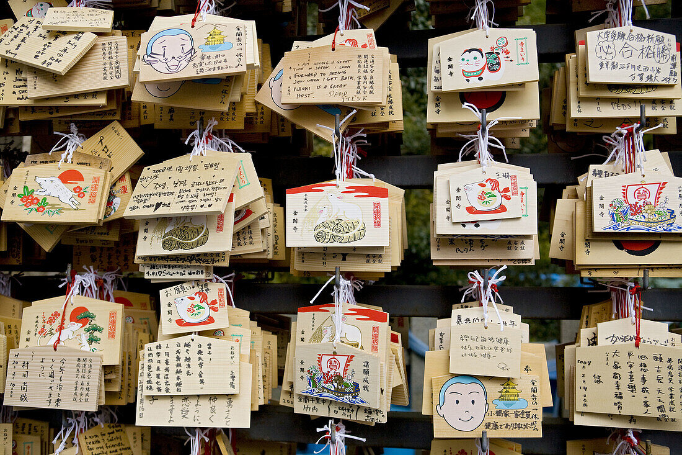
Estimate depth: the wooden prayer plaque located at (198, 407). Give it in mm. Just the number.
626
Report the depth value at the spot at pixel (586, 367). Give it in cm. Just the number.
60.8
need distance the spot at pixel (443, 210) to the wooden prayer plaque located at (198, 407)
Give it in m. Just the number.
0.252
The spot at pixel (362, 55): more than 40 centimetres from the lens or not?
Yes.
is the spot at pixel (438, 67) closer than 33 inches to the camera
Yes.
